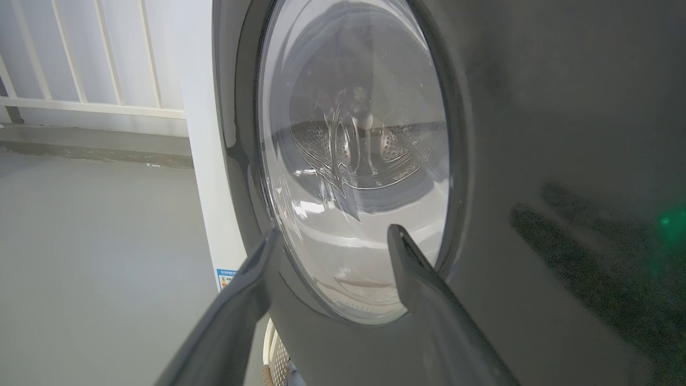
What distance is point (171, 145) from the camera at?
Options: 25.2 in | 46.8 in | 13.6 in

46.8 in

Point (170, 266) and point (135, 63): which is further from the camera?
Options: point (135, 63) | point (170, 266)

point (135, 63)

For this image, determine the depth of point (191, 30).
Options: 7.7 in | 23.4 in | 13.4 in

13.4 in

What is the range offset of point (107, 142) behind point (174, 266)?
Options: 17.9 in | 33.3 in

17.9 in

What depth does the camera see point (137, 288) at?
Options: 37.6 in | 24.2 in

24.2 in

